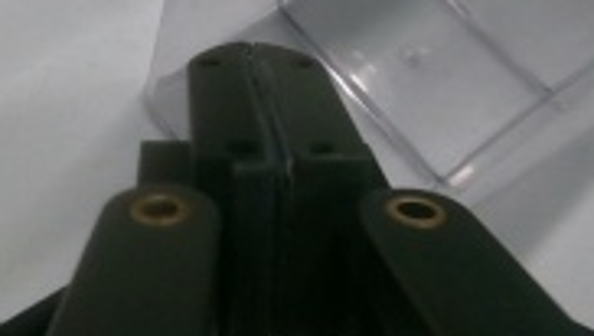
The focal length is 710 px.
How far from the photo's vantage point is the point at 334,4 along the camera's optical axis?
17.3 cm

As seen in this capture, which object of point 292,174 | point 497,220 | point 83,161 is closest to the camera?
point 292,174

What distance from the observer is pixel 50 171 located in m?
0.133

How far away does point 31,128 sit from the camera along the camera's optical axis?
0.446 ft

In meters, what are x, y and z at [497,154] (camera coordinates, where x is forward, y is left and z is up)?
(0.166, -0.044, 0.003)

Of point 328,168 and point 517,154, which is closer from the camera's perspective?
point 328,168

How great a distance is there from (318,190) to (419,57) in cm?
9.4

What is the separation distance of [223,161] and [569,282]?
0.099 metres

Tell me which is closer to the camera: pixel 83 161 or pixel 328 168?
pixel 328 168

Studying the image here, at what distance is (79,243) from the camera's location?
12.9 cm

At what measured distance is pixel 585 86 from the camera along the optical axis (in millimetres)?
183

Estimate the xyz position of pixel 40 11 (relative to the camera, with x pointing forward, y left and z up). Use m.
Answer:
(0.148, 0.056, 0.034)

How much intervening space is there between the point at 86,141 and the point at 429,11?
0.092m

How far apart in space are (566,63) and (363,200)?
119 millimetres

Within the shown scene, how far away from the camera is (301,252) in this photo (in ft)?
0.291

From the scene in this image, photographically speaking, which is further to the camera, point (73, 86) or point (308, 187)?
point (73, 86)

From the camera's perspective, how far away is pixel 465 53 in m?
0.178

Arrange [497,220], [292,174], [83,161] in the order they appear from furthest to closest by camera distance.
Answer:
[497,220], [83,161], [292,174]

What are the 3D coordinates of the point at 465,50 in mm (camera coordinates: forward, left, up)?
(178, -40, 28)

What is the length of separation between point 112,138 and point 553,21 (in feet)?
0.385

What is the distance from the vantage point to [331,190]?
0.290 ft

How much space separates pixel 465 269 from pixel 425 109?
9.6 cm

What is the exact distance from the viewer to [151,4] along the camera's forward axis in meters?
0.158
